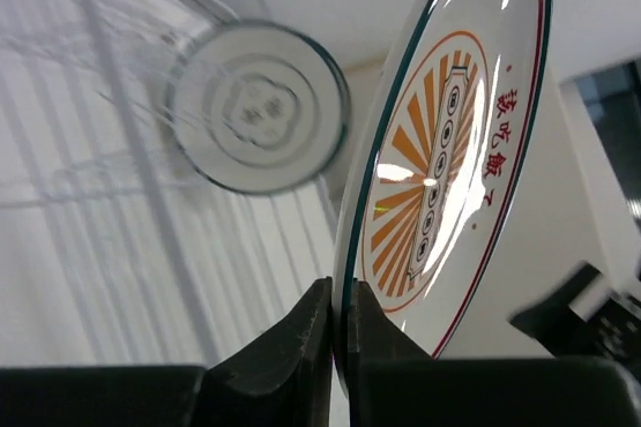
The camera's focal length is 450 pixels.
Q1. Determine the physical width of the plate near 258,104.
A1. 19.0 cm.

Q2. Which one is deeper in the image, the plate near 258,104 or the dish rack near 124,260?
A2. The plate.

